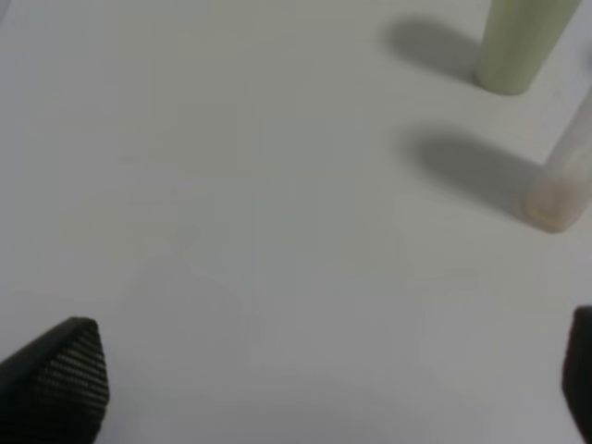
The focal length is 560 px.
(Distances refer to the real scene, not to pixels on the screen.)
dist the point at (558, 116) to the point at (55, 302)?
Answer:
Around 15.6in.
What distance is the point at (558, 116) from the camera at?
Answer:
18.0in.
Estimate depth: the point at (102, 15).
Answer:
21.1in.
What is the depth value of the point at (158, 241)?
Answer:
I'd say 14.4in.
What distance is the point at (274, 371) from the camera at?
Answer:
12.2in from the camera.
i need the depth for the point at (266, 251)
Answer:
It's about 14.3in away.
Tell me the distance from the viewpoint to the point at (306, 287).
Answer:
Looks like 13.6in.
